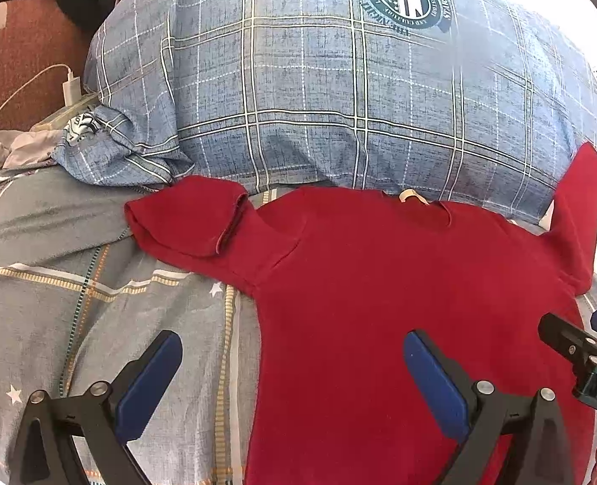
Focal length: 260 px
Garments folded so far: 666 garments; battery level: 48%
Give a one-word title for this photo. Laundry
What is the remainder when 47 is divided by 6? The remainder is 5.
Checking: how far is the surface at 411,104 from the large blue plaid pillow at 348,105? 9.1 centimetres.
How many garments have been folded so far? So far, 666 garments have been folded.
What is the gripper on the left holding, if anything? Nothing, its jaws are open
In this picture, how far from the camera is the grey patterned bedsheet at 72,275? 18.8 centimetres.
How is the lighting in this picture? Bright, washed out at top right
